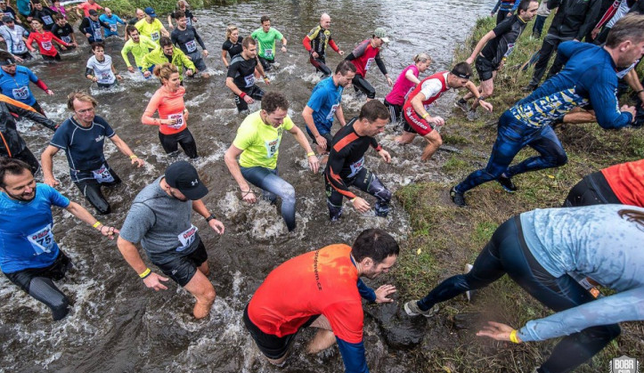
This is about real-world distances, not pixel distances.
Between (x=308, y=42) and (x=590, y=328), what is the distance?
7.80 meters

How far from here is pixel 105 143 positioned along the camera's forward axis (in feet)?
22.0

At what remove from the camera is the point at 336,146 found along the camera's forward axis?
12.2 feet

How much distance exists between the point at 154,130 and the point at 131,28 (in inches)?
127

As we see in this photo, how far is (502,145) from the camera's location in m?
3.93

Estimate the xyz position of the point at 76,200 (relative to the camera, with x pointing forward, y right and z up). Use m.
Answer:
(5.42, -4.24, -0.25)

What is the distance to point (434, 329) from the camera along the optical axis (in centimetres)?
314

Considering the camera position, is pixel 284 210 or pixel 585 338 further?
pixel 284 210

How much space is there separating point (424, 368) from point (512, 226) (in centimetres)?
163

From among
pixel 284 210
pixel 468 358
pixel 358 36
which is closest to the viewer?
pixel 468 358

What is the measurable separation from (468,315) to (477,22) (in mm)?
14056

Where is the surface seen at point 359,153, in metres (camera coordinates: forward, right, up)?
(3.91, 0.47, 0.42)

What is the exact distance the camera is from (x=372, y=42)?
645 cm

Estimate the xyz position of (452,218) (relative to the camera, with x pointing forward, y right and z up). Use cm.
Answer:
(432, 184, -45)

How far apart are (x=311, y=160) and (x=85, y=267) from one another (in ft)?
10.9

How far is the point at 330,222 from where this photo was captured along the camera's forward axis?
481cm

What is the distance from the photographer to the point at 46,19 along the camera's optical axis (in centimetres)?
1071

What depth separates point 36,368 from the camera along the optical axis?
3143 mm

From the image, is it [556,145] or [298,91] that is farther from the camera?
[298,91]

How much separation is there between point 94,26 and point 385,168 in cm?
1188

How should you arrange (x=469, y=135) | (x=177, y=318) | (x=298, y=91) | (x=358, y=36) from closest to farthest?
(x=177, y=318) < (x=469, y=135) < (x=298, y=91) < (x=358, y=36)

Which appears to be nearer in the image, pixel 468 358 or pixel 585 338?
pixel 585 338

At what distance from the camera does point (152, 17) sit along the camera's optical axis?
984 cm
